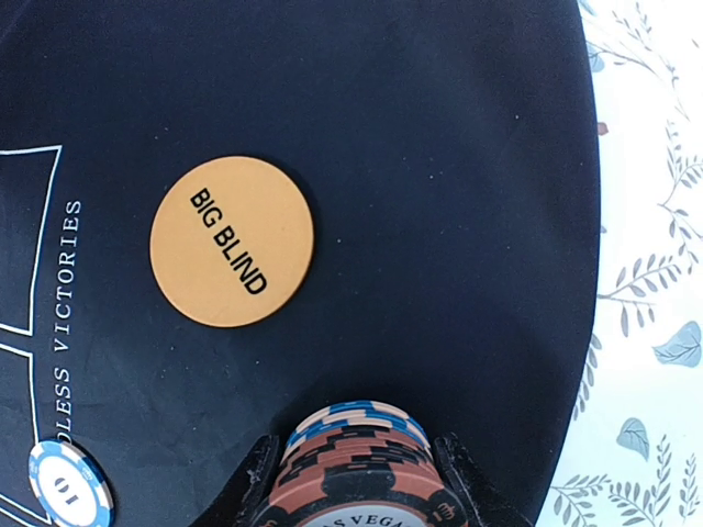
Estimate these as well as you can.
Q1. i need the depth for point (503, 326)
A) 6 cm
B) 10 cm
C) 4 cm
D) 14 cm
A1. B

Q2. i need the depth for point (537, 374)
A) 5 cm
B) 9 cm
A2. B

Q3. i need the depth for point (471, 368)
A) 9 cm
B) 16 cm
A3. A

Q4. i need the depth for point (554, 387)
A) 3 cm
B) 9 cm
C) 6 cm
A4. B

Q5. i need the depth for point (120, 368)
A) 9 cm
B) 4 cm
C) 20 cm
A5. A

Q6. i need the depth for point (122, 250)
A) 10 cm
B) 5 cm
C) 21 cm
A6. A

Q7. From this vantage point, how far off is point (478, 111)?
A) 10 cm
B) 7 cm
A7. A

